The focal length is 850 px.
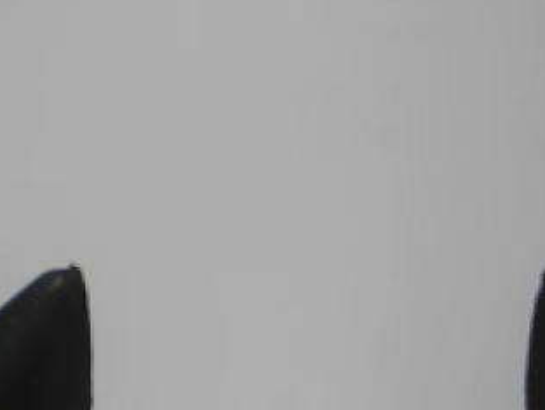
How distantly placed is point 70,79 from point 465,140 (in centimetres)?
20.0

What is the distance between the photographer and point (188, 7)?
465 millimetres

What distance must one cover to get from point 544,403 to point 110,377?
0.250 m

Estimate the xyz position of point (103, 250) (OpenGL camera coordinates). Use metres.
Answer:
(-0.072, -0.019, -0.373)

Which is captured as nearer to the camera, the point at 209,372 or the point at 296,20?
the point at 209,372

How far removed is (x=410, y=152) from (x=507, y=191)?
48 mm

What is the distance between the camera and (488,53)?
449mm

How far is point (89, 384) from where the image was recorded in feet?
0.404

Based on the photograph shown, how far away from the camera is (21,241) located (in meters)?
0.375

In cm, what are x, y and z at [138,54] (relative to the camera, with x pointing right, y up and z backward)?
(-7.0, 7.8, -44.3)

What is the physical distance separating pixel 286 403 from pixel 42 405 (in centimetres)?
23.8

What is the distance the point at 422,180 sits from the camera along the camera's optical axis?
39.7 cm

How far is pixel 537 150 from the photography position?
0.413 metres

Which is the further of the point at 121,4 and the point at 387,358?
the point at 121,4

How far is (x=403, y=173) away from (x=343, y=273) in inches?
2.44

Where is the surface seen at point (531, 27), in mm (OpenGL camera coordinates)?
(144, 98, -462)

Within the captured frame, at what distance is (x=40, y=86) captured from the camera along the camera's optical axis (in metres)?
0.429

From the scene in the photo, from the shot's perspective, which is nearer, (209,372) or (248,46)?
(209,372)

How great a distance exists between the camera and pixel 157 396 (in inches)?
13.25

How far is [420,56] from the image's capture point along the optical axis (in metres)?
0.446

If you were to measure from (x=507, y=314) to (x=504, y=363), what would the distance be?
0.022 metres
